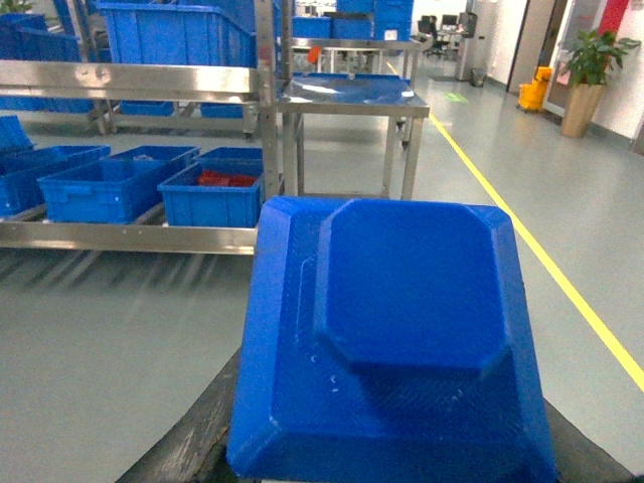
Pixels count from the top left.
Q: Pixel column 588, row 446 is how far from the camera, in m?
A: Roughly 0.073 m.
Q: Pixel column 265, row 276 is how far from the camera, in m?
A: Roughly 0.067 m.
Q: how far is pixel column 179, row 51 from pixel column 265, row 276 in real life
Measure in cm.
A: Roughly 135.2 cm.
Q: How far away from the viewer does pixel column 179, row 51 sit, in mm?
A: Roughly 1197 mm.
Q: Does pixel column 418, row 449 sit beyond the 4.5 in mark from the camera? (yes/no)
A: No.
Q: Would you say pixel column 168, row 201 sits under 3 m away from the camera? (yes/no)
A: Yes.
